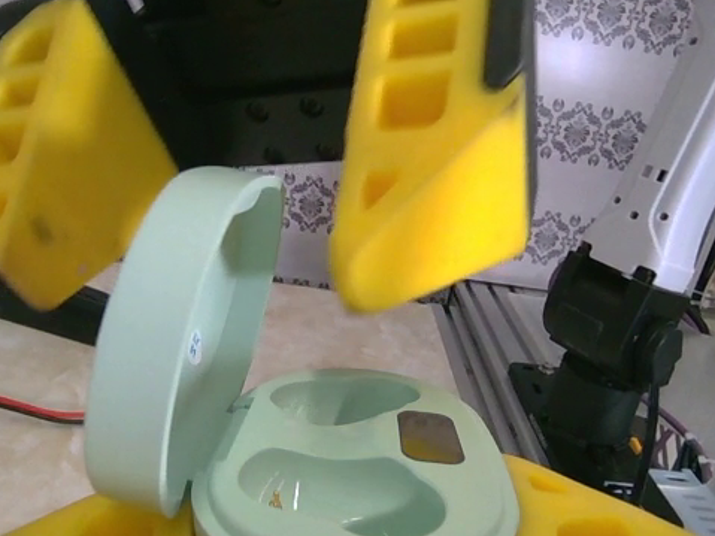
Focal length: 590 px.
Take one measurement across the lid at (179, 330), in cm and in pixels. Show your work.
True size ≈ 4.3 cm
Endpoints: (129, 500), (228, 168)
Size in pixels = √((228 - 129)² + (500 - 168)²) = 346 px
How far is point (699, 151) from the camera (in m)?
0.358
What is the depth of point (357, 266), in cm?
8.3
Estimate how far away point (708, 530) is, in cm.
39.0
